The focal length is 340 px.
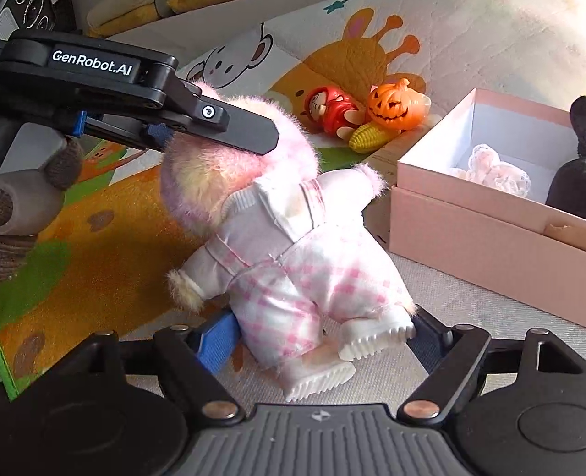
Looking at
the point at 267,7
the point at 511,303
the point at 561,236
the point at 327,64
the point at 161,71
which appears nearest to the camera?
the point at 161,71

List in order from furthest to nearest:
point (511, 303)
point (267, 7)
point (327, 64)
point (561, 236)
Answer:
1. point (267, 7)
2. point (327, 64)
3. point (511, 303)
4. point (561, 236)

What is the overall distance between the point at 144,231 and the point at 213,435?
0.832 feet

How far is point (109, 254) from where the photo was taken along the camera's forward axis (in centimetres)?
25.3

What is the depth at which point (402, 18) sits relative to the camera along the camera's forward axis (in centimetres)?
37.5

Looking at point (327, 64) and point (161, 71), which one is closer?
point (161, 71)

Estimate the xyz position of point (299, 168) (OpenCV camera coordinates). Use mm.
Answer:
(3, -34, 164)

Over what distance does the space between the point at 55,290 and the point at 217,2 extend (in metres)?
1.327

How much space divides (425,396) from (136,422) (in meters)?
0.055

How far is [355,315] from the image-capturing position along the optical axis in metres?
0.112

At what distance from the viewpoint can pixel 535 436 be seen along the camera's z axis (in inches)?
1.57

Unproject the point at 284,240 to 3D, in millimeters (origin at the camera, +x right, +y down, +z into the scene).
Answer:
(-3, 1, 114)

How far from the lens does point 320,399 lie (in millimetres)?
150

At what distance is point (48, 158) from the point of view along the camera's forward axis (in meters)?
0.128

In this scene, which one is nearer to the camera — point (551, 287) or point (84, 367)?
point (84, 367)

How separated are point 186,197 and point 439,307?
14.8 centimetres

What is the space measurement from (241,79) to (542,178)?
51.2cm

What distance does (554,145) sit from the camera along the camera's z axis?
0.825 feet

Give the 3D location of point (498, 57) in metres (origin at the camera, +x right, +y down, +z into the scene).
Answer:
(0.242, -0.216, 0.312)

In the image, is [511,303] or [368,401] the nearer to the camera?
[368,401]

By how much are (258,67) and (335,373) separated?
1.858ft

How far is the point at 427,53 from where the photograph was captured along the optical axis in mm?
360

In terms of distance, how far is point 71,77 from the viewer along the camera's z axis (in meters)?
0.091
